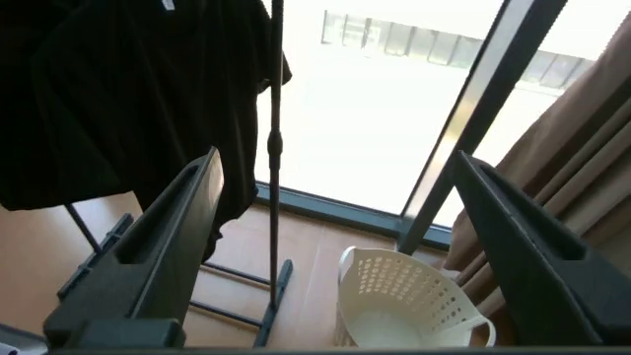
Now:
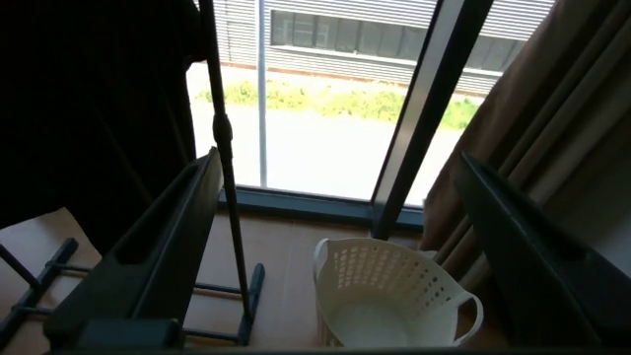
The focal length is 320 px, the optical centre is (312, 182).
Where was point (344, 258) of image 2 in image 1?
[368, 267]
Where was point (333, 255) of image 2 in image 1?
[358, 263]
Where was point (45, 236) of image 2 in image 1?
[107, 211]
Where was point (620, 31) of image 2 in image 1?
out of view
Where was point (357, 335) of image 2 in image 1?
[372, 340]
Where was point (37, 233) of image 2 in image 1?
[101, 208]
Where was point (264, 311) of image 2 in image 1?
[288, 304]
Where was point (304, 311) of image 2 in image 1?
[324, 309]
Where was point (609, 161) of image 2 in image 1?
out of view
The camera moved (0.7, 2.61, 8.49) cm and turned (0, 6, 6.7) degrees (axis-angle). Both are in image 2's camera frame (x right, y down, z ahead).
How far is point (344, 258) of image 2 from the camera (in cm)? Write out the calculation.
In image 1: (368, 267)
Lens distortion: small
Without the rotation = (368, 267) rotated by (0, -6, -6.7) degrees = (343, 261)
Disparity in y = 261 - 258 = 3 px, too small to triangulate
Depth ~ 115.0 cm
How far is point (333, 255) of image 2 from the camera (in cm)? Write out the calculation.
In image 1: (358, 263)
Lens distortion: small
Without the rotation = (358, 263) rotated by (0, -6, -6.7) degrees = (333, 258)
Disparity in y = 258 - 255 = 3 px, too small to triangulate
Depth ~ 112.1 cm
